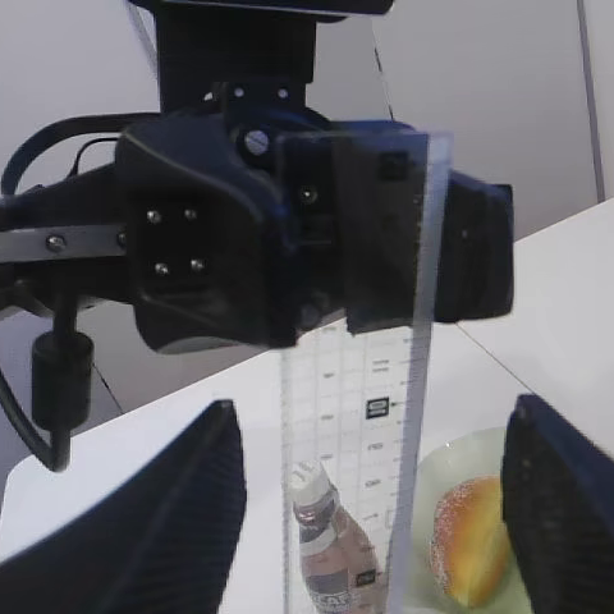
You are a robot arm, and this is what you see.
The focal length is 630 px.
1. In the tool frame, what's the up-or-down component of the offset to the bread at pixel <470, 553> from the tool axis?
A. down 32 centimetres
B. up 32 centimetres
A
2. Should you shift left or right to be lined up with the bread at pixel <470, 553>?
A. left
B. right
B
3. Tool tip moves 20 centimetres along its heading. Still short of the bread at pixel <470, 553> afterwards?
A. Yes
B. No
A
